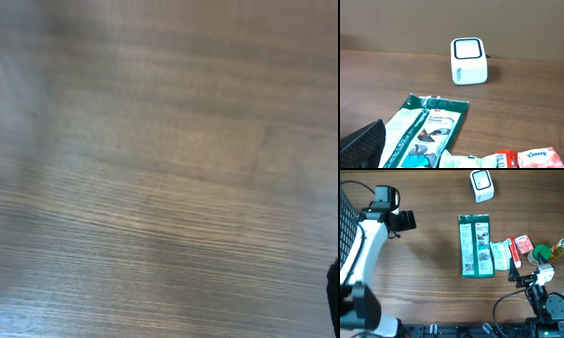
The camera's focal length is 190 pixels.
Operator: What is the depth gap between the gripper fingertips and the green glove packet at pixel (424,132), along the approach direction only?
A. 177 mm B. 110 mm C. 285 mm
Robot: A
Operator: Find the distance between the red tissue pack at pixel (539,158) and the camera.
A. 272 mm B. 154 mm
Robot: A
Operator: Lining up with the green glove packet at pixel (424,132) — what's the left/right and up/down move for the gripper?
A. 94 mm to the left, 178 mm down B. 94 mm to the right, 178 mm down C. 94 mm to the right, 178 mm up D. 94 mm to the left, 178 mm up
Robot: A
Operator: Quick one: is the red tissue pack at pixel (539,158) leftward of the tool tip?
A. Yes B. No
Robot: B
